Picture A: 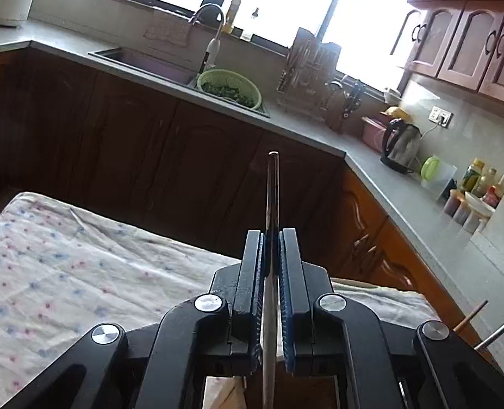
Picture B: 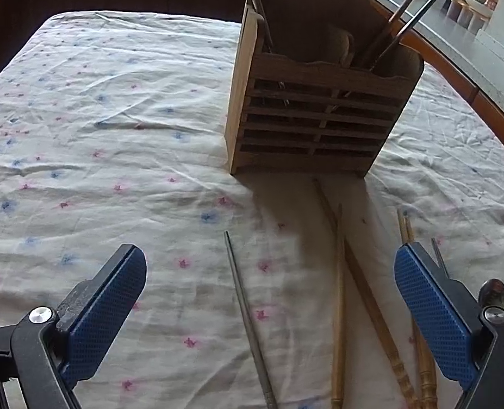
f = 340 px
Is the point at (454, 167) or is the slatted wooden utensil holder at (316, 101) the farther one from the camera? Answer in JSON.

{"result": "point at (454, 167)"}

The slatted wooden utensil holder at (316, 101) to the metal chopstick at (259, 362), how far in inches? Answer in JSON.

{"result_in": 7.6}

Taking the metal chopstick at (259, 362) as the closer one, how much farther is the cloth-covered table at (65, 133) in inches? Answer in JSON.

{"result_in": 3.4}

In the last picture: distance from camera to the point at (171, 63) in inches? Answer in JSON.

{"result_in": 15.6}

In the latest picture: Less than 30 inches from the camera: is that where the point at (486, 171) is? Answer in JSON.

{"result": true}

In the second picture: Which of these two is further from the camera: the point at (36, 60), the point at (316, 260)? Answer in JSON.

{"result": "point at (36, 60)"}

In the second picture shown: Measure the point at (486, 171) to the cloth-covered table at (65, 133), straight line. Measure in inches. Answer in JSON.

{"result_in": 20.4}

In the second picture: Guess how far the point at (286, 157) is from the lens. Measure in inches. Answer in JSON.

{"result_in": 11.6}

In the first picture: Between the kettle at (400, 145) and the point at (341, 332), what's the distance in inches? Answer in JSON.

{"result_in": 60.0}

